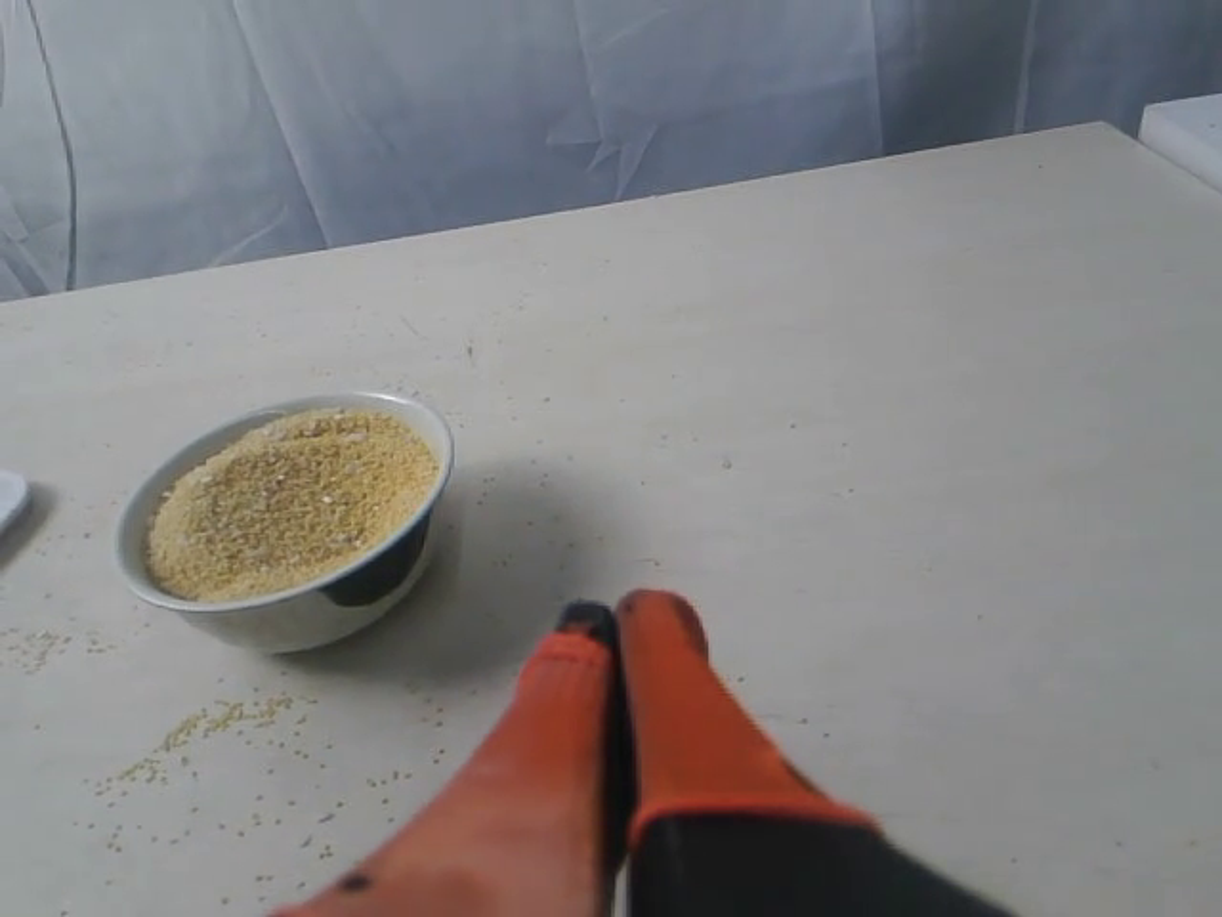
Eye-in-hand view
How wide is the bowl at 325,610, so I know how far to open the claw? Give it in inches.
4.7
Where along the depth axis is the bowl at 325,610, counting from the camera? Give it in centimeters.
31.9
